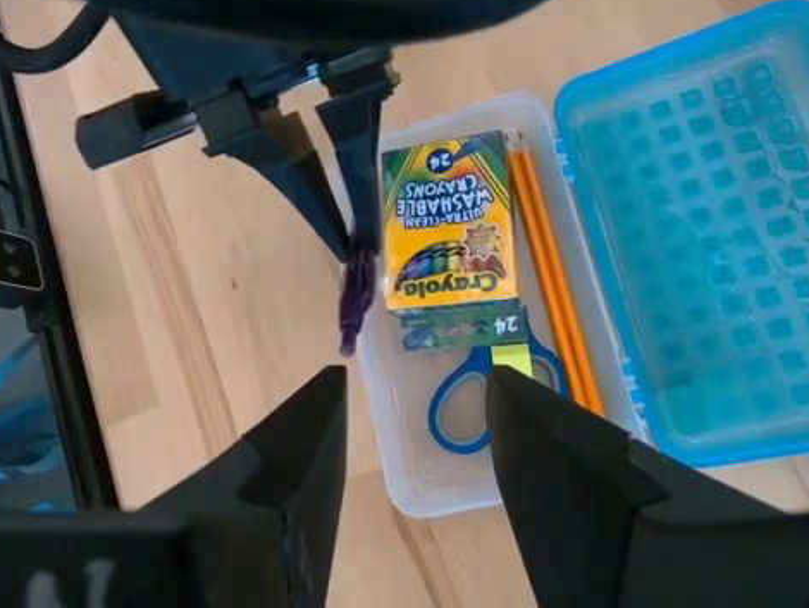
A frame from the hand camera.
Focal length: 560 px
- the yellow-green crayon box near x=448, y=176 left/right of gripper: Right.
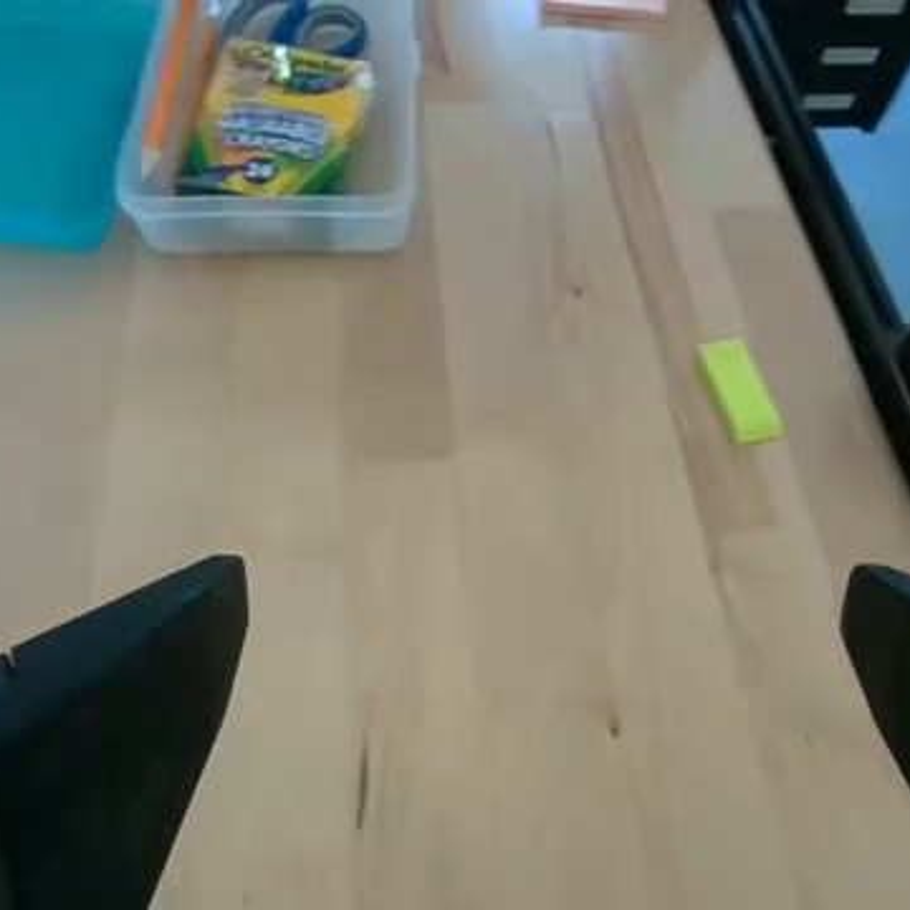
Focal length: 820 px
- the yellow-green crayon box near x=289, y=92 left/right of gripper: Left.
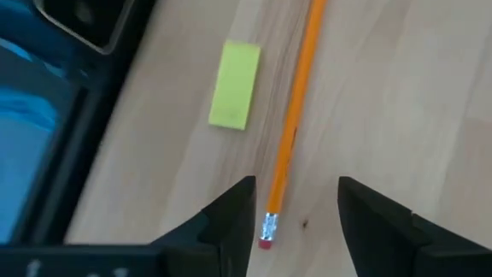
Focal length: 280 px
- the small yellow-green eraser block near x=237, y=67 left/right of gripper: Left.
